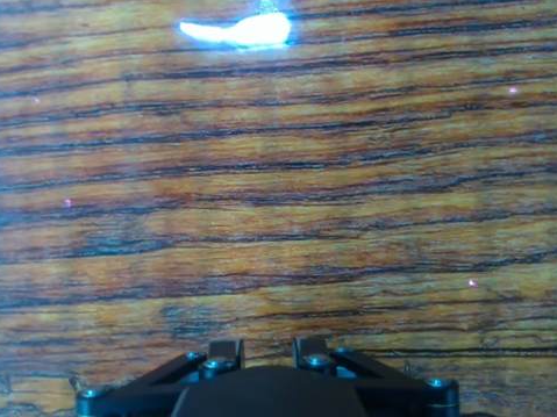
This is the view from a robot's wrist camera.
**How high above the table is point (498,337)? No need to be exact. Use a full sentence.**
Point (498,337) is 0 cm above the table.

